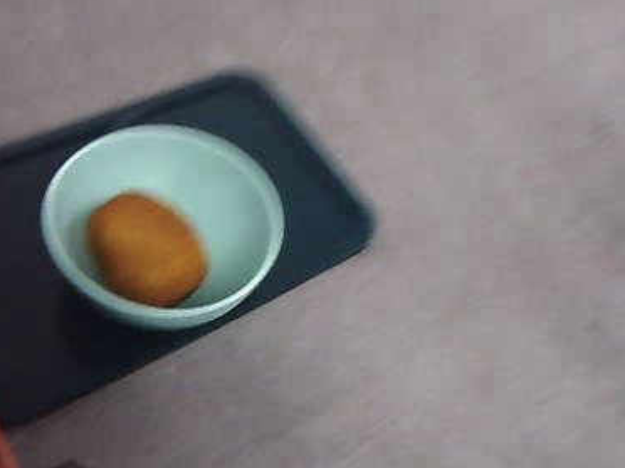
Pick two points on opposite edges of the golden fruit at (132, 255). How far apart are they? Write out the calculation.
Real span ≈ 5.3 cm
Edge pixels: (102, 271), (190, 227)
Span in pixels = √((190 − 102)² + (271 − 227)²) = 98 px
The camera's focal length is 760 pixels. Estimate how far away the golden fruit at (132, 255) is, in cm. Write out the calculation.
Distance from the camera = focal length × real span / span in pixels = 760 × 5.3 / 98 = 41.1 cm
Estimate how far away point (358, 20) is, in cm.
61.3
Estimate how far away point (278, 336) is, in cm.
46.0
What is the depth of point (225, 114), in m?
0.527
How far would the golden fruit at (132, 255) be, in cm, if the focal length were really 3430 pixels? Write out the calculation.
Distance from the camera = focal length × real span / span in pixels = 3430 × 5.3 / 98 = 185.5 cm
